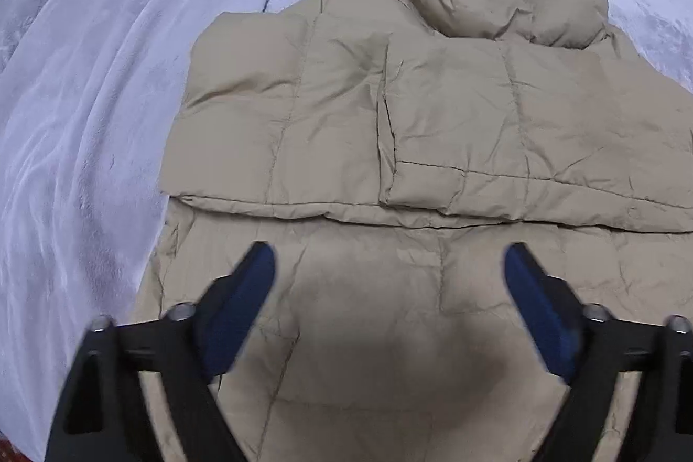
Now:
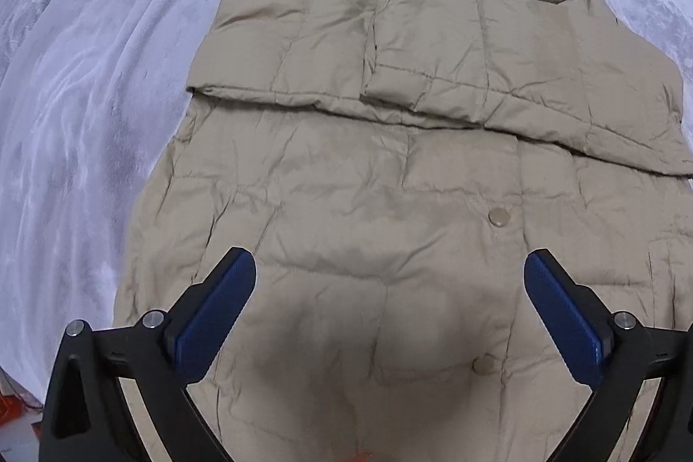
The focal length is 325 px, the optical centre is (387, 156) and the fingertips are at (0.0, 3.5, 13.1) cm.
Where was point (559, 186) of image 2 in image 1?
[602, 274]
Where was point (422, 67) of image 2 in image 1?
[453, 159]
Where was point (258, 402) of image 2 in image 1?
out of view
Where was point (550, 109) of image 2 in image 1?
[593, 190]
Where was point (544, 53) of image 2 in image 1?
[584, 120]
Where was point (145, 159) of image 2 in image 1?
[128, 265]
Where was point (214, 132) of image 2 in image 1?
[202, 248]
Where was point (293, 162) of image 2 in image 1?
[307, 290]
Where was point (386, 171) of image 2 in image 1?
[420, 294]
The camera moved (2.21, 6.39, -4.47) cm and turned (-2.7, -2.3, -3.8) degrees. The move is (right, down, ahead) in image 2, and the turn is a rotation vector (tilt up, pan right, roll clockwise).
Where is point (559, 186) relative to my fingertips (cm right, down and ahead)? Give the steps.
In image 1: (602, 274)
Lens distortion: too large to triangulate
Depth: about 23.0 cm
Right of the camera: about 13.6 cm
Down from the camera: about 2.4 cm
Offset = (right, down, depth) - fingertips = (13.6, 2.4, 23.0) - (0.0, 3.5, 13.1) = (13.6, -1.1, 9.9) cm
Would closing now pinch that exact spot? no
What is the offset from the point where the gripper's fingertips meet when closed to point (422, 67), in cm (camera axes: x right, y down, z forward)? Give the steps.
In image 1: (453, 159)
Lens distortion: small
With the camera's turn undone = (453, 159) rotated by (2.7, 2.3, 3.8) degrees = (467, 148)
Shift in y = 148 - 67 = 81 px
Pixels from centre = 148 - 156 = -8 px
Depth = (focal length * move down - pixels from centre * move ahead) / shift = (325 * 6.39 - (-8) * (-4.47)) / 81 = (2076.75 - 35.76) / 81 = 2040.99 / 81 = 25.2 cm
Right of the camera: about 2.9 cm
Down from the camera: about -7.1 cm
Offset = (right, down, depth) - fingertips = (2.9, -7.1, 25.2) - (0.0, 3.5, 13.1) = (2.9, -10.6, 12.1) cm
Would closing now pinch that exact spot? no
